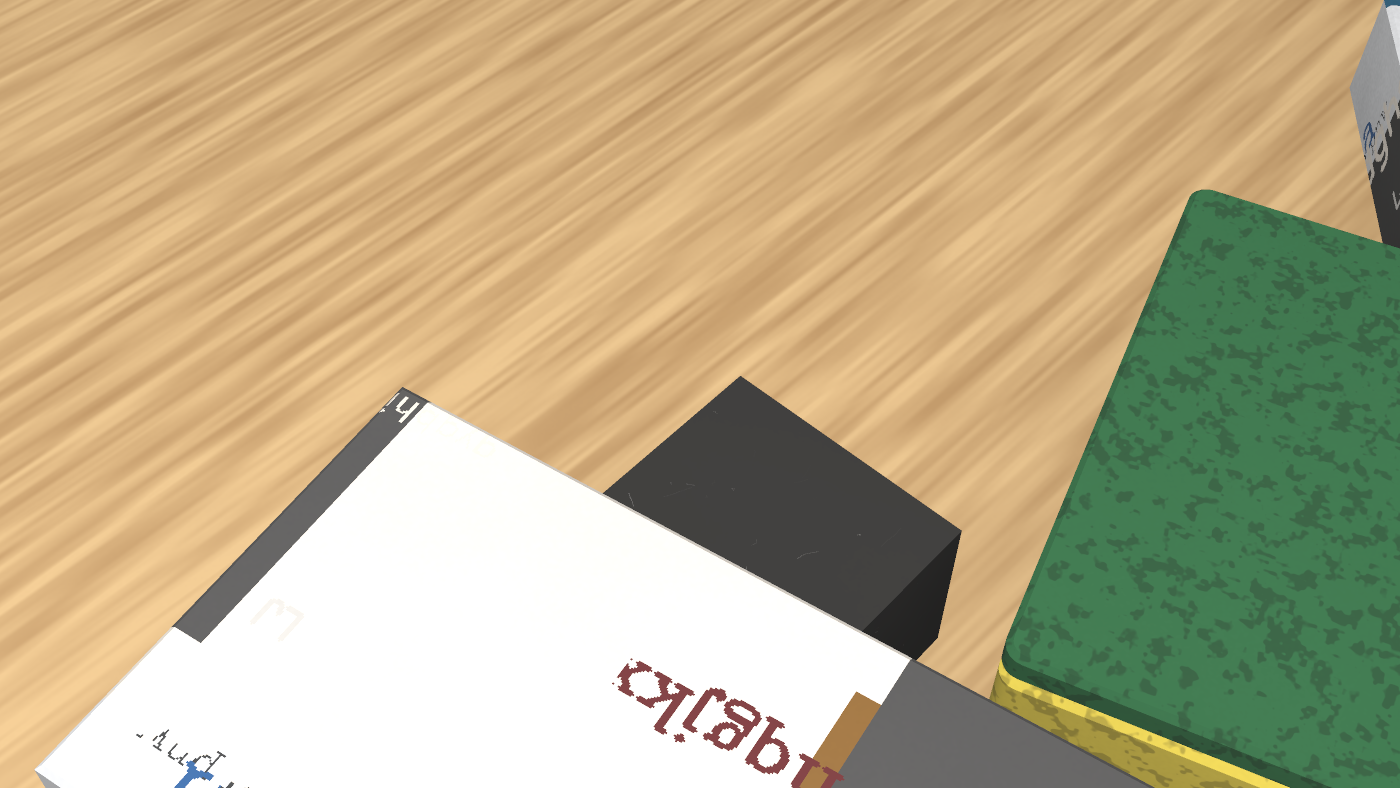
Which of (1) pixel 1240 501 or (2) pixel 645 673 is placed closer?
(2) pixel 645 673

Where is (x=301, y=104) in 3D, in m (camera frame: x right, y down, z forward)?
(-0.085, -0.062, 0.374)

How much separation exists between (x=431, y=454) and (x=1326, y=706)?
129 mm

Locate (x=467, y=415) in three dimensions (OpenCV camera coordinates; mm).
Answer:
(-43, 4, 321)

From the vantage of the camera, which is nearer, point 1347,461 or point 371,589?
point 371,589

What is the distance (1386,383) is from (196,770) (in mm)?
192

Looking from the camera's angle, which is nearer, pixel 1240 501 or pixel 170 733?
pixel 170 733

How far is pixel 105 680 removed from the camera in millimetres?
286

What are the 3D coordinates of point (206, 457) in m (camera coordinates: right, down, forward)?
(-0.089, 0.011, 0.314)

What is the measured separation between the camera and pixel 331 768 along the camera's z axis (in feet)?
0.642

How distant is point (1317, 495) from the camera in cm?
26.6

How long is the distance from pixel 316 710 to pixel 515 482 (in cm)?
3.9

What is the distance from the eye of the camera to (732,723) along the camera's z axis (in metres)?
0.200

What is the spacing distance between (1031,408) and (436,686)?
0.156 meters

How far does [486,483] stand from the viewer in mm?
221

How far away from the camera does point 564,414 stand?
0.322 m

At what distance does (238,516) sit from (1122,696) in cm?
15.5

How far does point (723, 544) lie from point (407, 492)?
2.45 inches

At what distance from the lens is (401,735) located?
0.650 feet

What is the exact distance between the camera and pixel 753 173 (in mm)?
362

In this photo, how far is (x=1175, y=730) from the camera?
0.798 feet
